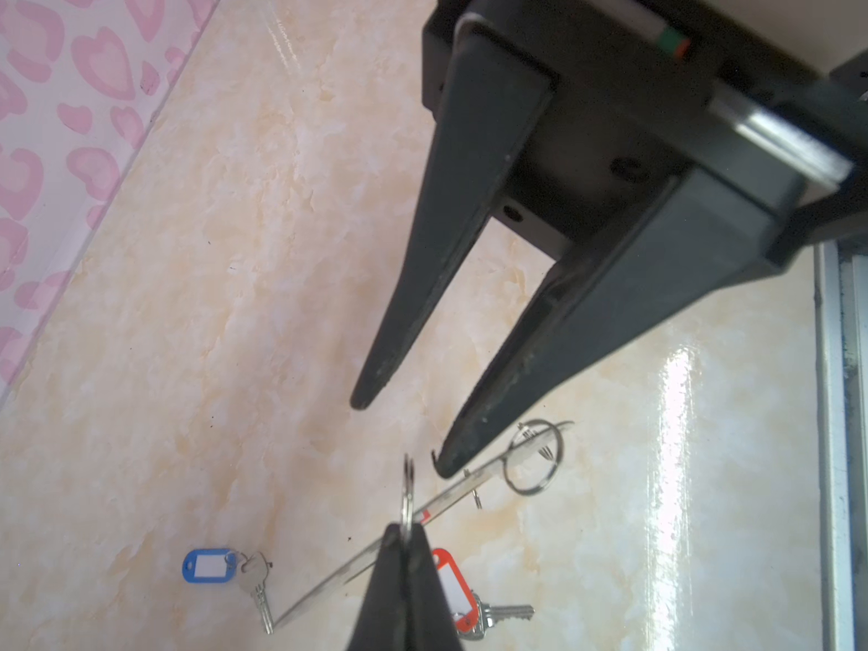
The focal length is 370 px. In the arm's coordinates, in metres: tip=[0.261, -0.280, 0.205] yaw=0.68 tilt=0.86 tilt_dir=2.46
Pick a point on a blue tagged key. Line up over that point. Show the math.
Blue tagged key: pixel (206, 565)
Going straight down, the gripper lands at: (458, 505)
Error right in the image ≈ -0.202 m
Error up in the image ≈ -0.042 m
Image right, in the arm's axes = (cos(yaw), sin(yaw)) = (cos(0.68), sin(0.68)) = (0.778, 0.629)
Image up, in the arm's axes = (-sin(yaw), cos(yaw)) = (-0.629, 0.778)
Move = error right · image right + error up · image up = -0.202 · (0.778, 0.629) + (-0.042) · (-0.629, 0.778) = (-0.131, -0.160) m
New position = tip + move = (0.261, -0.280) + (-0.131, -0.160) = (0.130, -0.440) m
Length of the move = √((-0.131)² + (-0.160)²) = 0.207 m
Lined up before moving (within 0.02 m)? 0.207 ≥ 0.02, so no
